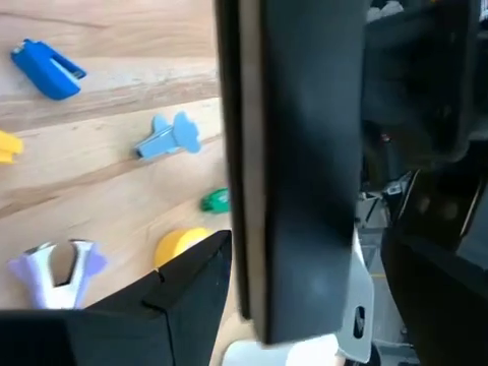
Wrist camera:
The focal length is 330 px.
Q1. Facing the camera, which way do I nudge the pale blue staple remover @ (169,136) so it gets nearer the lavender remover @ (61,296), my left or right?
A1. Right.

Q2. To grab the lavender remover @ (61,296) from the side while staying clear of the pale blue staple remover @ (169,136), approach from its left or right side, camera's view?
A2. Left.

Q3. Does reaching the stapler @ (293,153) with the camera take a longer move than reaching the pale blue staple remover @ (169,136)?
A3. No.

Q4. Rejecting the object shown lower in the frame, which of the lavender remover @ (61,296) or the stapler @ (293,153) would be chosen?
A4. The stapler.

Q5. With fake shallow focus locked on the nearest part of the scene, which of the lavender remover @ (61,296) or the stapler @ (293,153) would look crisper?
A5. The stapler.

